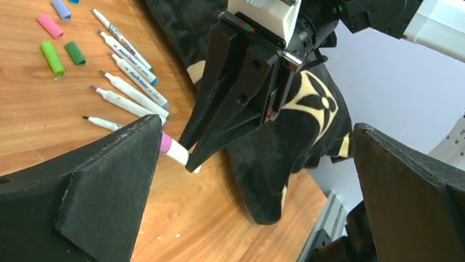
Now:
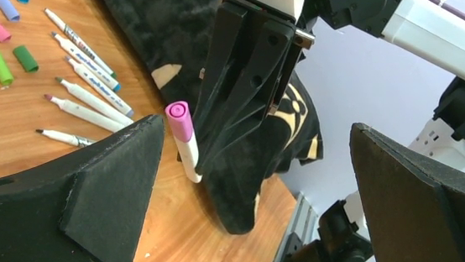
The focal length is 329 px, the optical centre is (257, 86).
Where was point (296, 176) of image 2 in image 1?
[327, 174]
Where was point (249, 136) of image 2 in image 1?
[278, 130]
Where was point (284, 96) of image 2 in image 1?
[312, 92]
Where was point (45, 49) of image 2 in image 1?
[92, 45]
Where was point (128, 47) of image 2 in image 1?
[166, 44]
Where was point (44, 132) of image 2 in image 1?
[90, 118]
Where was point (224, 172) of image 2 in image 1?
[253, 164]
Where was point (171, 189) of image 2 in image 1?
[202, 177]
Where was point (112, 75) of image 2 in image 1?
[150, 69]
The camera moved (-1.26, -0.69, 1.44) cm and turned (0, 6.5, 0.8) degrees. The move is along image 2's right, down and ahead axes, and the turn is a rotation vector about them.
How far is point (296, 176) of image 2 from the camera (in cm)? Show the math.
In image 1: (327, 174)
Lens distortion: small
Without the rotation = (327, 174) rotated by (0, -6.5, -0.8) degrees = (290, 172)
Disparity in x = 290 − 296 = -6 px, too small to triangulate
Depth by eye ≈ 84.9 cm
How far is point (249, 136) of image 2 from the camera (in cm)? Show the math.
In image 1: (278, 130)
Lens distortion: small
Without the rotation = (278, 130) rotated by (0, -6.5, -0.8) degrees = (241, 130)
Disparity in x = 241 − 249 = -8 px, too small to triangulate
Depth by eye ≈ 47.3 cm
